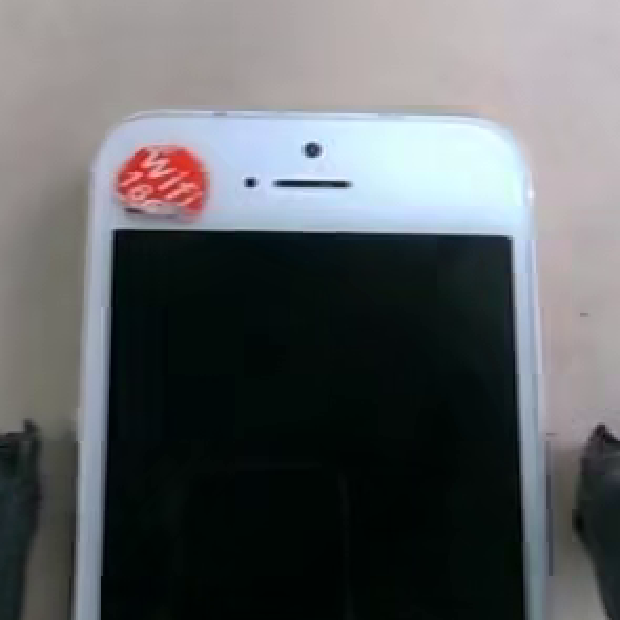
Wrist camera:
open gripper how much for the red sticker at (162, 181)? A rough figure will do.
0.01 m
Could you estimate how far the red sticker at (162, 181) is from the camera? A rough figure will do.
0.10 m
